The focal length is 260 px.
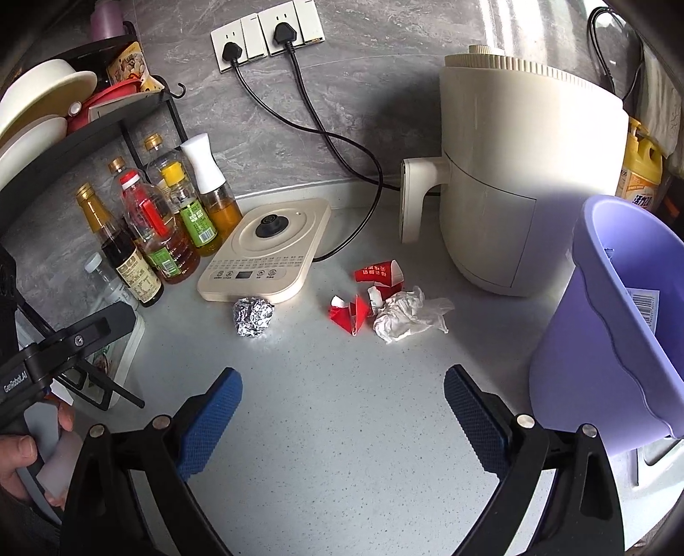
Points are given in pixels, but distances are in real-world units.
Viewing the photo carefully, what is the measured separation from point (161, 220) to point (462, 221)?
0.426m

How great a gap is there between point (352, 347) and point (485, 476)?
0.185 meters

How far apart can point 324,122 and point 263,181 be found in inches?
6.41

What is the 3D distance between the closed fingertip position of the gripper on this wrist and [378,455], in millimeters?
121

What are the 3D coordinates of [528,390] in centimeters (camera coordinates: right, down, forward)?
(17.9, 9.3, 19.3)

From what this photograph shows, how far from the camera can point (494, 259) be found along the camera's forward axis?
0.236 metres

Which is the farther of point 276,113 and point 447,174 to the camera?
point 276,113

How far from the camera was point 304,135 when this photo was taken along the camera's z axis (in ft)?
1.228

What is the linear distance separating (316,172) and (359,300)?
0.277 m

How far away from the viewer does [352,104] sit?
326 millimetres

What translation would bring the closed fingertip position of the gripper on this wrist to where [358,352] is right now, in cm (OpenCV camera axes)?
(1.6, 2.3, 13.4)

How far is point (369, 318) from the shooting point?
28.9 centimetres

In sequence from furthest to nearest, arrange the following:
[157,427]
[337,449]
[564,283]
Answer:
[564,283] → [337,449] → [157,427]

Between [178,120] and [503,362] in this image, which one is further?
[178,120]

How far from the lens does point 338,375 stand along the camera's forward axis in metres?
0.250

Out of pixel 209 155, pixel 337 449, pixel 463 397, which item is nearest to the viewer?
pixel 463 397

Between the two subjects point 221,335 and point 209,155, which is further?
point 209,155

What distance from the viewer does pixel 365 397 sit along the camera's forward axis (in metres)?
0.229

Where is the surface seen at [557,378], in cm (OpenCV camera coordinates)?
(15.7, 6.2, 13.6)

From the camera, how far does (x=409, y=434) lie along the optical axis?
7.79 inches

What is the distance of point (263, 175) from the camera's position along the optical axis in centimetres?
43.8

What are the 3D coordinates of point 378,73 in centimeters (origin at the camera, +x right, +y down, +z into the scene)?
(5.4, -32.2, 28.2)

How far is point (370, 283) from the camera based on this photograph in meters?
0.324

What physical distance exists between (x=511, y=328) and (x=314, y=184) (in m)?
0.386

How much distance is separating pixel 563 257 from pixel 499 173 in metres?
0.119

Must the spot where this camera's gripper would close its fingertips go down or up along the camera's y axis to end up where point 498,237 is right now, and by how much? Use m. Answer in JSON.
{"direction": "up", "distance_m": 0.091}

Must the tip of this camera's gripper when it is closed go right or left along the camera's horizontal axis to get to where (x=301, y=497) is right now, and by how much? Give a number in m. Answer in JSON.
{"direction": "left", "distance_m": 0.035}
